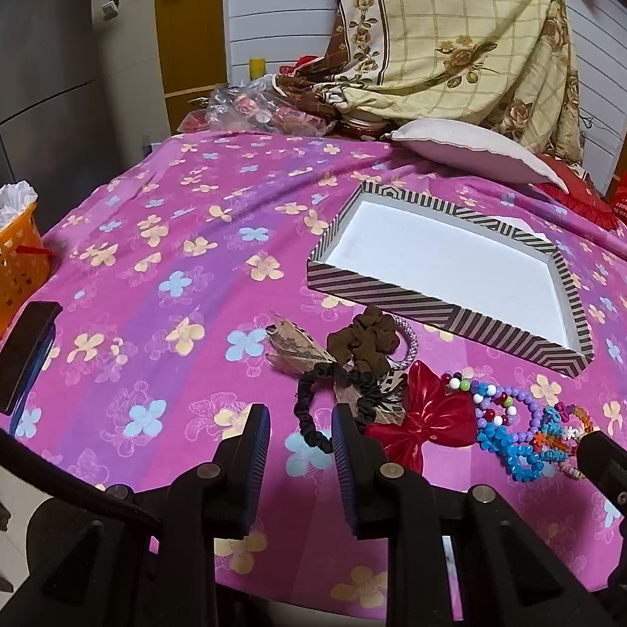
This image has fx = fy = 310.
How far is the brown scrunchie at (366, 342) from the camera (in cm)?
26.2
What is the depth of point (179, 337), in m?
0.270
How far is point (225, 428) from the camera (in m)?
0.223
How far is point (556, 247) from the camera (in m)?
0.333
